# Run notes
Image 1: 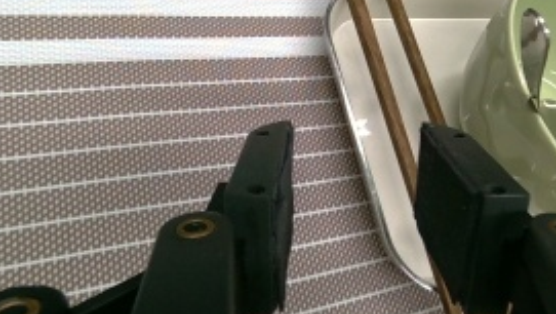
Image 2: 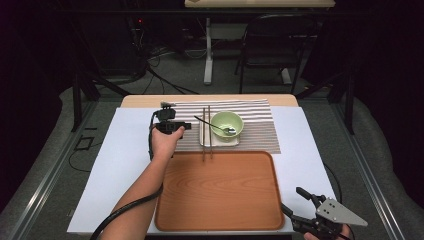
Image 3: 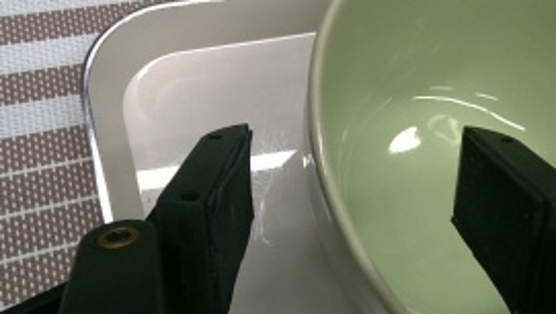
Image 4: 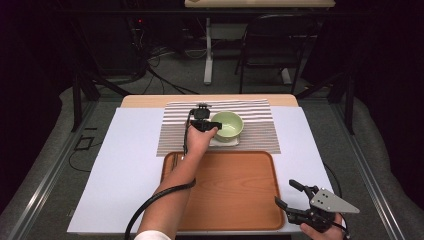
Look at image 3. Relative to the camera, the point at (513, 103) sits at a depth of 14.5 centimetres.
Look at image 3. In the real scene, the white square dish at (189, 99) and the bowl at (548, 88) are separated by 12.0 centimetres, point to point.
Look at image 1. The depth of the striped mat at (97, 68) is 18.4 centimetres.
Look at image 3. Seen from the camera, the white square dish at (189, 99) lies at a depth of 15.3 centimetres.
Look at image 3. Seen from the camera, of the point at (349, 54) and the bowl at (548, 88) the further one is the bowl at (548, 88).
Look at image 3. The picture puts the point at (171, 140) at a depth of 14.6 centimetres.
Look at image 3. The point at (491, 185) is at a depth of 8.6 centimetres.
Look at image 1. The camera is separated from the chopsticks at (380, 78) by 19.2 centimetres.
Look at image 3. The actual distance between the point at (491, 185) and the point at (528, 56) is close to 7.3 centimetres.
